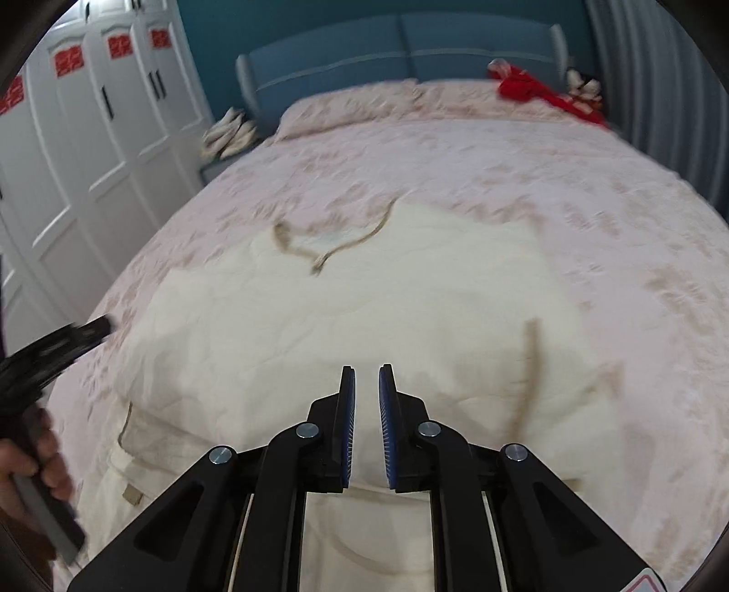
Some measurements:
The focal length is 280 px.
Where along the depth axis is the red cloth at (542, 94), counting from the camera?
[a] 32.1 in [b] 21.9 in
a
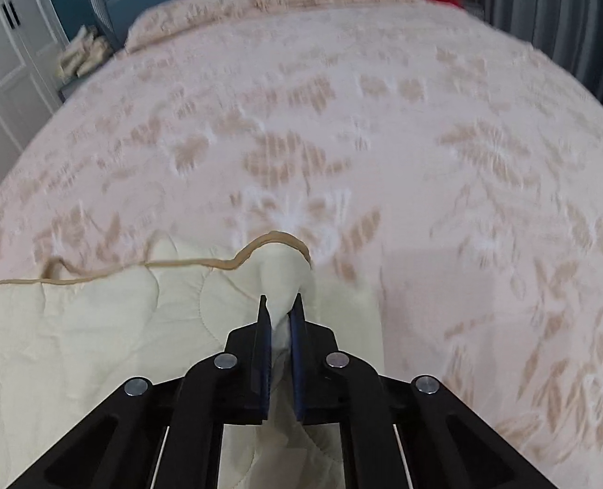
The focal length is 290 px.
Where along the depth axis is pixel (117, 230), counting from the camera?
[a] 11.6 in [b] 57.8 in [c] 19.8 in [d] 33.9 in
a
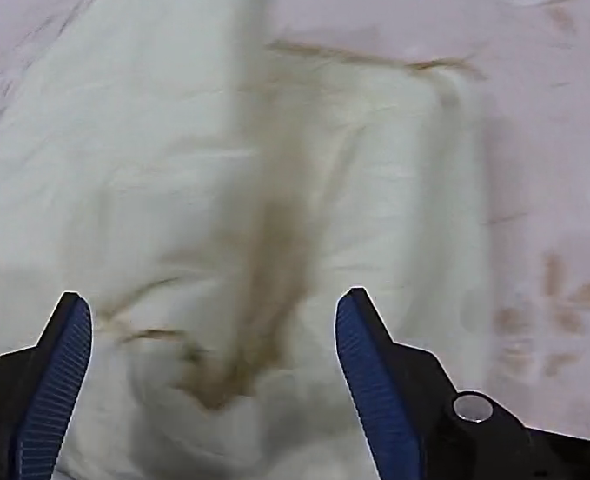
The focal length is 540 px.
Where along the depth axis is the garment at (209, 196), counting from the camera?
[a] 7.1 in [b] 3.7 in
a
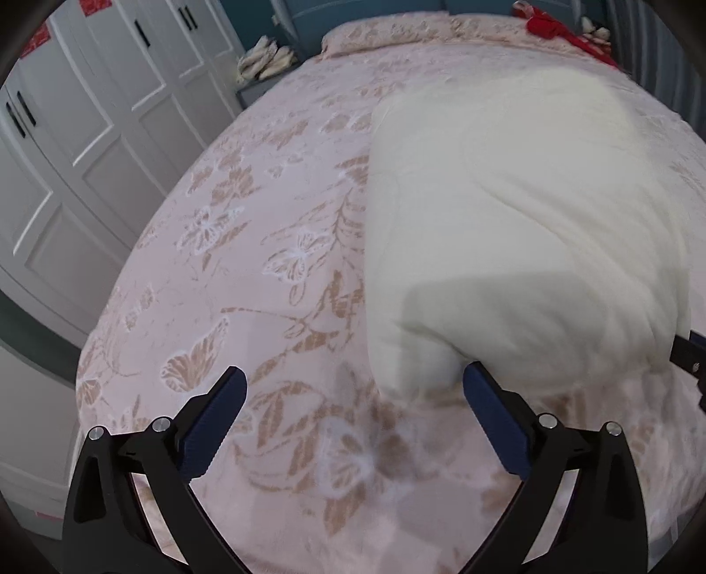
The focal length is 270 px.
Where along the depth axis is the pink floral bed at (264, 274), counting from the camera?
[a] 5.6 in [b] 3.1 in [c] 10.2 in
c
